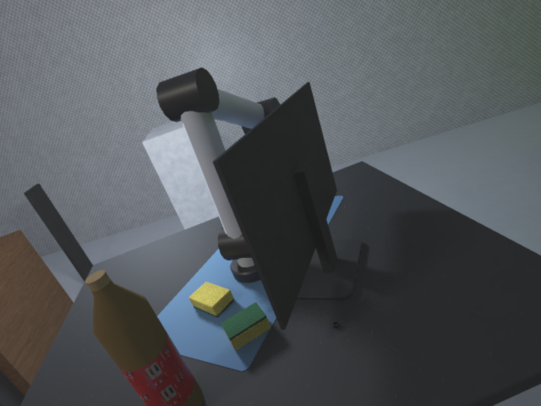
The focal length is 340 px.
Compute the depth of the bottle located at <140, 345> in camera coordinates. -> about 516 mm
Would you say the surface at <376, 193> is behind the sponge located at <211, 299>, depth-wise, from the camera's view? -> yes
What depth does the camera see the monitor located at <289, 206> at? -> about 677 mm
